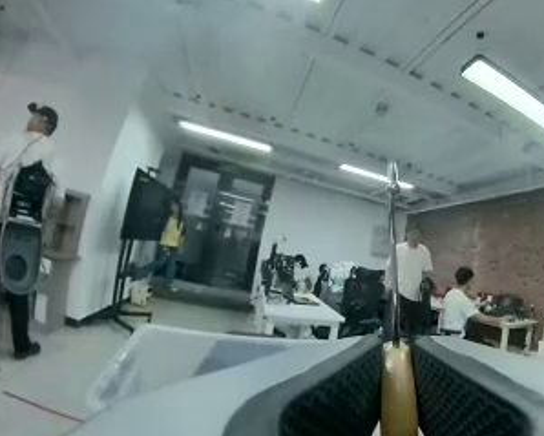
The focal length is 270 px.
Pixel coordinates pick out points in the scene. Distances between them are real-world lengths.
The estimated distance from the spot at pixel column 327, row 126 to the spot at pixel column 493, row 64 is 2.42 m.
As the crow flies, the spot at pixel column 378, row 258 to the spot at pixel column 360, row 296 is 2.82 m.
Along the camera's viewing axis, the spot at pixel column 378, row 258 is 5.36 m out.
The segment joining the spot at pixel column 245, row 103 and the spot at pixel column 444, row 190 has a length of 3.49 m.
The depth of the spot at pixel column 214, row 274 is 5.24 m.
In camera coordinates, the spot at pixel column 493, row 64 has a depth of 1.13 m.
